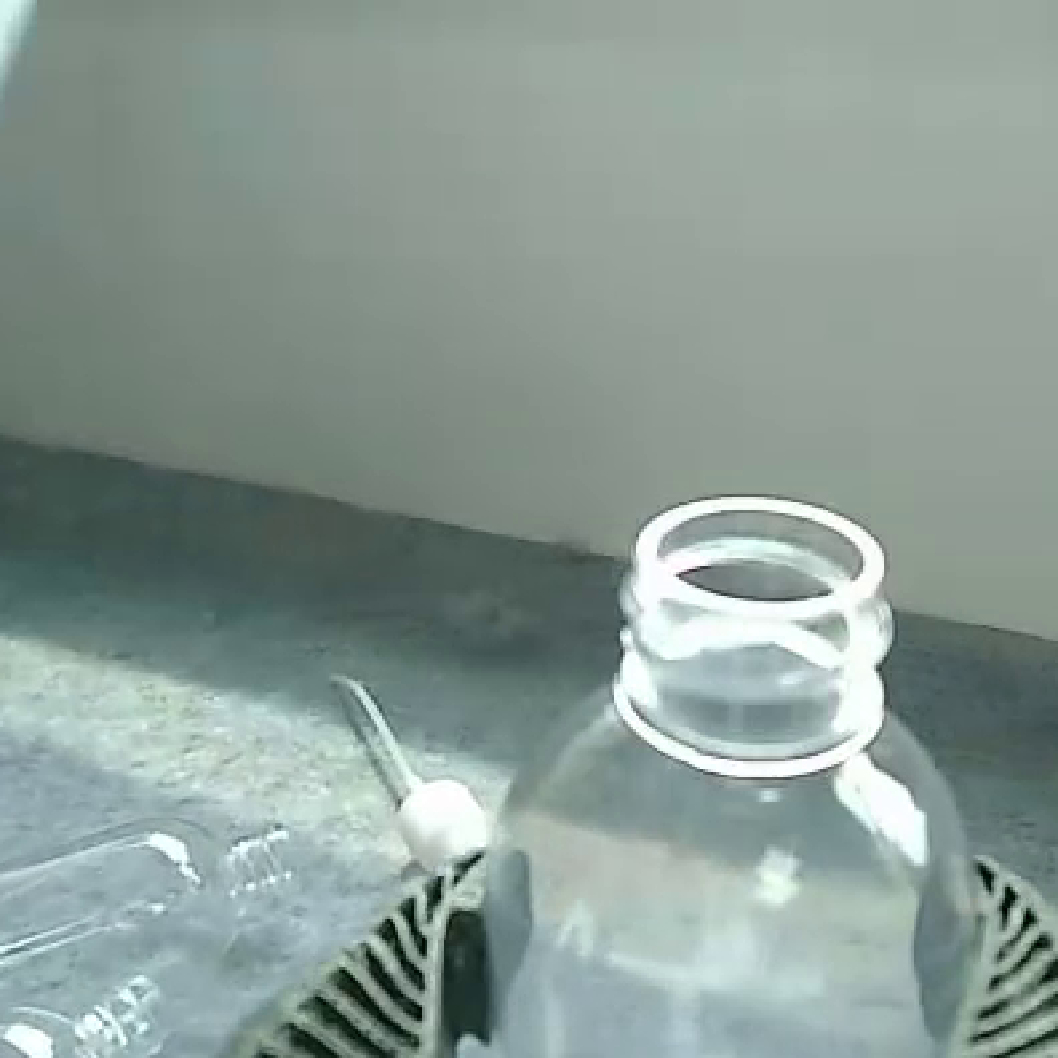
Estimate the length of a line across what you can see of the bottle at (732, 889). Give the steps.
True size ≈ 4.5 cm
Opposite edges: (487, 889), (976, 889)
Apparent size = 976 - 487 = 489 px
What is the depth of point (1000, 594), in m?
0.474
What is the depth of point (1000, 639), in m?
0.462
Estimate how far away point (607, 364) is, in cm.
49.9
